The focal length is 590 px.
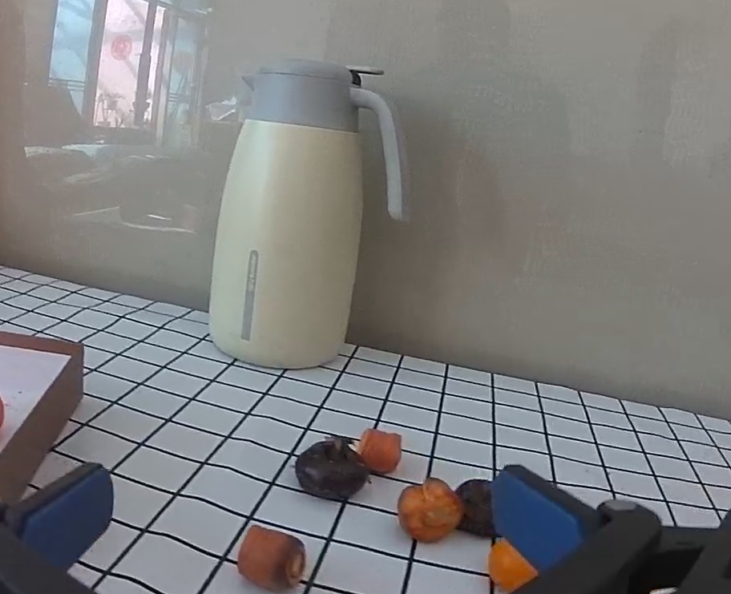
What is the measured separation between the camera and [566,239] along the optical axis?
1.947 feet

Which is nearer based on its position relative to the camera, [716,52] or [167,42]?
[716,52]

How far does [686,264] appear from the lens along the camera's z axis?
572 mm

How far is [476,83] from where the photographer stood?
1.898 feet

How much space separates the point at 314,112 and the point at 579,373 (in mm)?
383

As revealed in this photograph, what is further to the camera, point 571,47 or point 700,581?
point 571,47

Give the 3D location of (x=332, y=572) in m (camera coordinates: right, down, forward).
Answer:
(-0.015, 0.144, 0.290)

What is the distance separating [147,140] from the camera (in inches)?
25.88

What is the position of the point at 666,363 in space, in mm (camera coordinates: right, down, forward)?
(332, 68, 596)

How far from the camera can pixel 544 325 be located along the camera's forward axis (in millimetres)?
615

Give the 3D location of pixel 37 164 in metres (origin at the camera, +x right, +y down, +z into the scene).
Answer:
(-0.429, -0.181, 0.693)

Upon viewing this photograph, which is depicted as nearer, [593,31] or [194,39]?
[593,31]

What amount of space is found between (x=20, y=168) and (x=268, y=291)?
0.46m

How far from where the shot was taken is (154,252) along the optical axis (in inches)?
26.90

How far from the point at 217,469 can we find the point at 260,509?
0.05m

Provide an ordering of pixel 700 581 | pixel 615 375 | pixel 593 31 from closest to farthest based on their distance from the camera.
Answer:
1. pixel 700 581
2. pixel 593 31
3. pixel 615 375

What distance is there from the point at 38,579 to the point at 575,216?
0.60 meters

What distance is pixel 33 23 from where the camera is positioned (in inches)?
25.64

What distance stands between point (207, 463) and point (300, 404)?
121 millimetres

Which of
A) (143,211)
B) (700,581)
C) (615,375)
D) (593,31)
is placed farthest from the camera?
(143,211)

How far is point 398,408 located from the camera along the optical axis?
0.50 meters

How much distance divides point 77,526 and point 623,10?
640 millimetres

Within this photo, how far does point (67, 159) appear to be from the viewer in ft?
2.24
